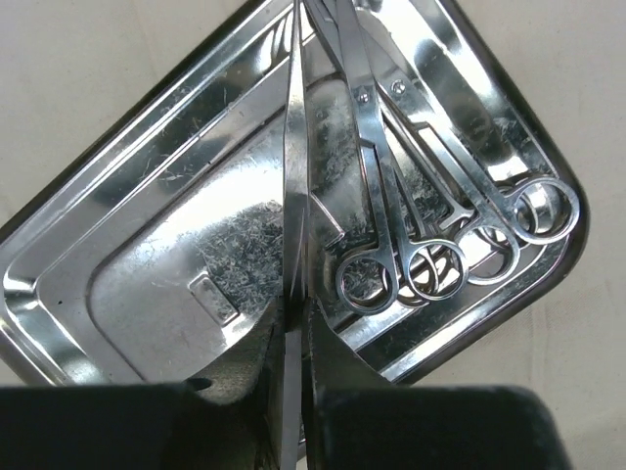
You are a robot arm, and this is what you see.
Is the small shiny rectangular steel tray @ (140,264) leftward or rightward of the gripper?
Should be left.
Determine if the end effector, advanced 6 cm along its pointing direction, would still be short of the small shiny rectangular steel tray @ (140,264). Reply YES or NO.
NO
